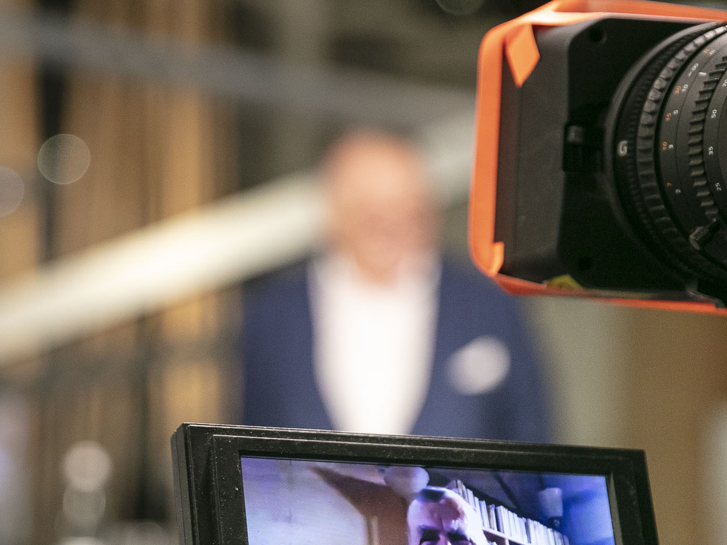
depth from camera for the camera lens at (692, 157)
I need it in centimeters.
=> Somewhere near 77.6 centimeters.
